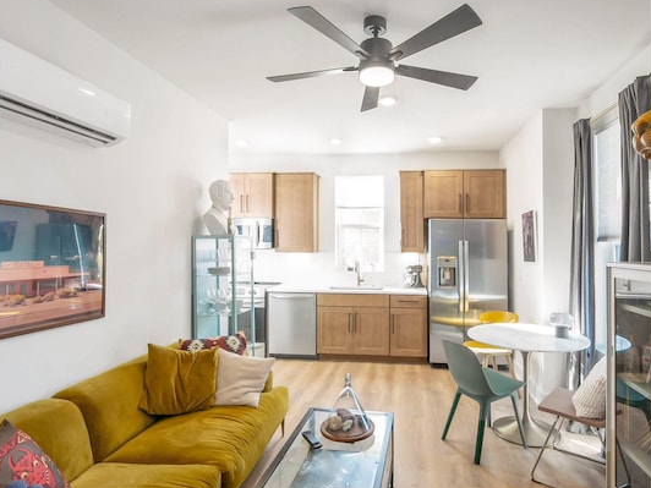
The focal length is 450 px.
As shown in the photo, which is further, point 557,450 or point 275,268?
point 275,268

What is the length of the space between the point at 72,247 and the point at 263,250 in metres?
3.66

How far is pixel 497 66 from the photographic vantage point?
3.13 m

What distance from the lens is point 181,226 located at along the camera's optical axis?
356cm

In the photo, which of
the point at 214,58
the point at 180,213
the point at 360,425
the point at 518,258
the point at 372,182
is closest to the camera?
the point at 360,425

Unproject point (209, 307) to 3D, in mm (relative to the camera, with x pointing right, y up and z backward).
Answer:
(-991, -544, -3781)

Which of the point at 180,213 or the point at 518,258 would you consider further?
the point at 518,258

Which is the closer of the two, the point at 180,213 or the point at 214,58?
the point at 214,58

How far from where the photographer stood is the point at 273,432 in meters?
2.83

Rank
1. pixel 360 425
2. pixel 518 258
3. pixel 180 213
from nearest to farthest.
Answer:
pixel 360 425 → pixel 180 213 → pixel 518 258

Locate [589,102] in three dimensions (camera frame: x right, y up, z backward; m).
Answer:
(2.15, 1.16, -3.77)

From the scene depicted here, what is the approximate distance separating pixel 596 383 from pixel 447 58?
220 cm

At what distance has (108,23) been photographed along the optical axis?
245 cm

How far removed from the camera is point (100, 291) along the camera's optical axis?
2.56 m

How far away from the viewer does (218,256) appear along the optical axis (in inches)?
148

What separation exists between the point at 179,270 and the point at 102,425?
4.83 feet

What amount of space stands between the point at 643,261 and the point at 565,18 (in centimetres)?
142

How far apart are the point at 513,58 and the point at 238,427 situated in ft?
9.39

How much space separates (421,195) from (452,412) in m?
3.01

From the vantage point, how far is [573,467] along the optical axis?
294cm

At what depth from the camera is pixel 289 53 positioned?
2856mm

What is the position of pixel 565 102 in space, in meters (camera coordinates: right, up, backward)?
(2.02, 1.20, -3.87)

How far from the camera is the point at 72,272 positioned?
235 centimetres
